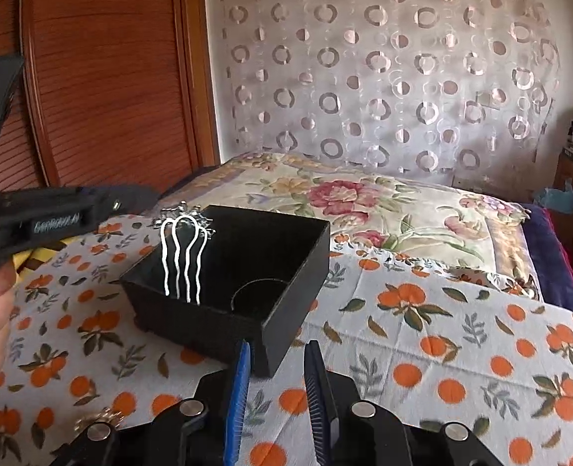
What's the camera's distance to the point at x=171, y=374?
19.5 centimeters

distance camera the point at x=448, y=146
174.4 centimeters

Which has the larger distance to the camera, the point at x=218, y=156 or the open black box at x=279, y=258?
The point at x=218, y=156

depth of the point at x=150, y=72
101.1 centimeters

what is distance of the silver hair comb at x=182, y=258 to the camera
26.1 centimeters

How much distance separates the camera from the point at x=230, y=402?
7.4 centimeters

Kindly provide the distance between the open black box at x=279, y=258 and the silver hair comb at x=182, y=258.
8.8 centimeters

